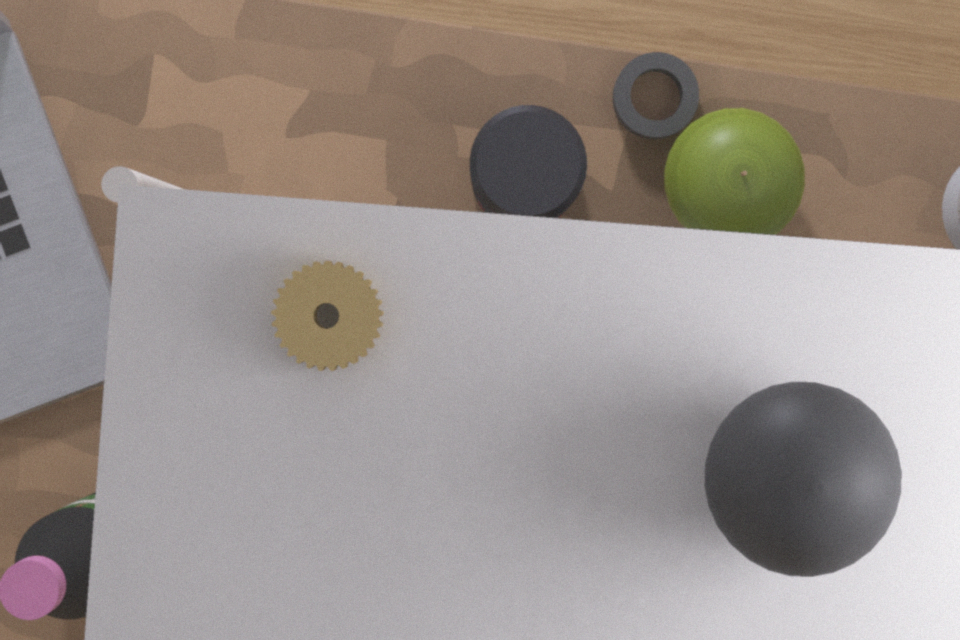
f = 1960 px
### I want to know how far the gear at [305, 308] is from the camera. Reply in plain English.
I'd say 27.2 inches.

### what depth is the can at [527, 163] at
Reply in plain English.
It's about 42.9 inches away.

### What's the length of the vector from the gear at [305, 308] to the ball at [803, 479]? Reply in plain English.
Straight line: 7.2 inches.

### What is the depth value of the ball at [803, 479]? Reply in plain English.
I'd estimate 25.1 inches.

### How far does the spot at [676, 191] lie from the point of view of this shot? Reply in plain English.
It's roughly 45.5 inches from the lens.

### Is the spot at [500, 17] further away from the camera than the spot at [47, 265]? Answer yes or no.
yes

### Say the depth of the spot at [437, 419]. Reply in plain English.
Looks like 27.7 inches.

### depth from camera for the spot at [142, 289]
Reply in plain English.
27.7 inches.

